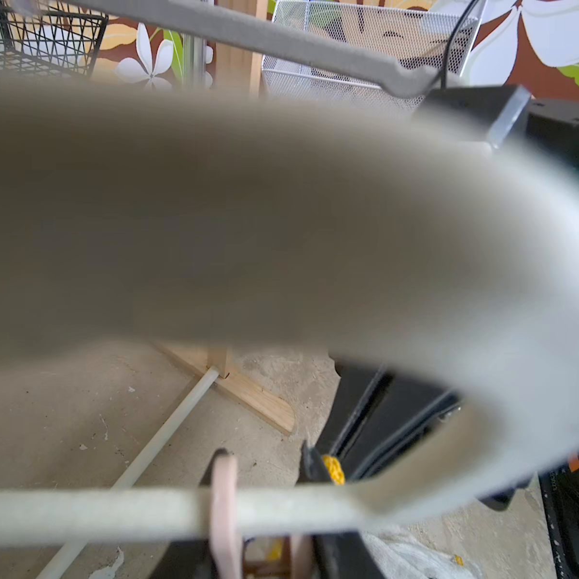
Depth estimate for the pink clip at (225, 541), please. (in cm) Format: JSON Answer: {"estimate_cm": 6.2}
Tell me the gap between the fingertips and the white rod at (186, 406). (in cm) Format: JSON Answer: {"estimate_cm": 29.8}
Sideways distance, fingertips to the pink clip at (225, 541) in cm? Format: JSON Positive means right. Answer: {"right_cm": -0.8}
